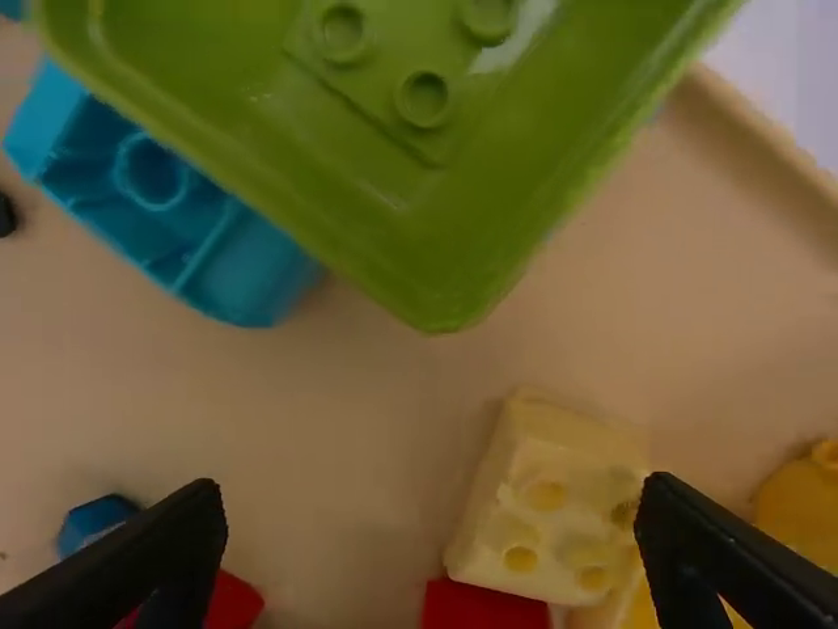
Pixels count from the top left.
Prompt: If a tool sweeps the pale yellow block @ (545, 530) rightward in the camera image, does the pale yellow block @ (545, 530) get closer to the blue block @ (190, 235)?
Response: no

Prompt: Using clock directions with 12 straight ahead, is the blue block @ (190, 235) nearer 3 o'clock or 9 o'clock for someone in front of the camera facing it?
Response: 3 o'clock

